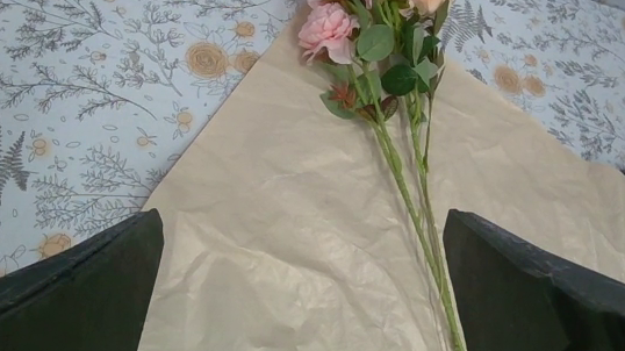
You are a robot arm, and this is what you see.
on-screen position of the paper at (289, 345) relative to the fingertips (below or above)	Below.
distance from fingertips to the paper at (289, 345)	10.5 inches.
